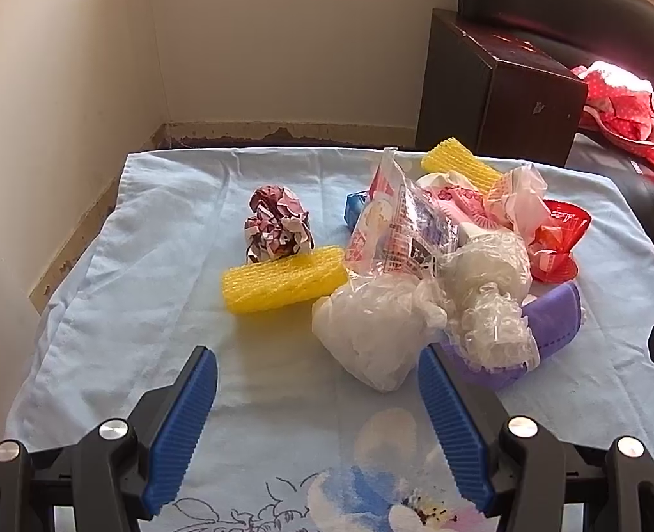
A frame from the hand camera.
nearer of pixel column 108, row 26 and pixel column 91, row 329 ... pixel column 91, row 329
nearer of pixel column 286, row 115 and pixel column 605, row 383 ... pixel column 605, row 383
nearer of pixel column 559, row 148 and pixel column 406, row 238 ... pixel column 406, row 238
